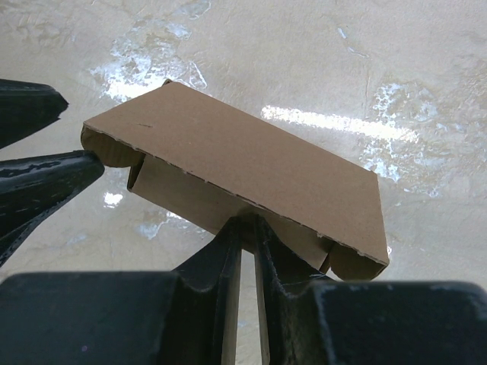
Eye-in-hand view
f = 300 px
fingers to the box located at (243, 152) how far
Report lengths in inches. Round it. Around 2 in to the box.
